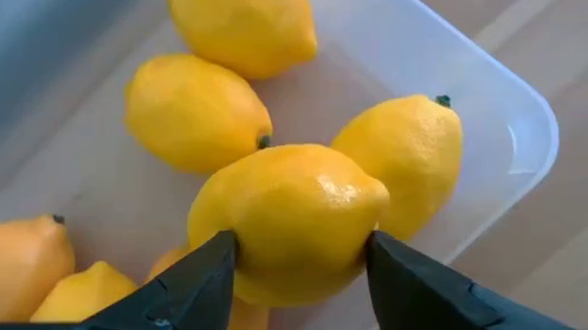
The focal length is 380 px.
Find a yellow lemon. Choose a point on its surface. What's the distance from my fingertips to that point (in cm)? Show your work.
Where the fingertips would meet: at (305, 249), depth ~ 11.0 cm
Yellow lemon: at (290, 219), depth ~ 10.3 cm
Forward = object depth - fingertip depth = 10.3 - 11.0 = -0.7 cm
Right of the fingertips ~ -0.5 cm
Down from the fingertips ~ -0.9 cm
Straight-line distance = sqrt(forward**2 + right**2 + down**2) = sqrt((-0.7)**2 + (-0.5)**2 + (-0.9)**2) = 1.2 cm
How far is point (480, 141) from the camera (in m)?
0.176
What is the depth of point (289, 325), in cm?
18.2
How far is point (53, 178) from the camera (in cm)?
21.3
